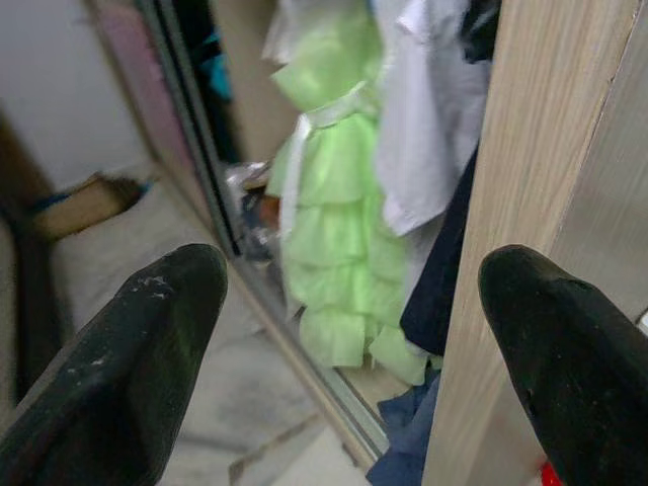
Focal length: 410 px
Input: Say the depth of the spot at x=552, y=325.
Output: Depth: 7.2 cm.
Input: i need the depth for the sliding track at x=293, y=334
Output: Around 97.1 cm.
Input: How distant is the spot at x=262, y=198 from the white garment at x=424, y=123?
Output: roughly 61.3 cm
Input: How far away does the spot at x=179, y=356 sit from the point where this was shot?
Output: 7.2 cm.
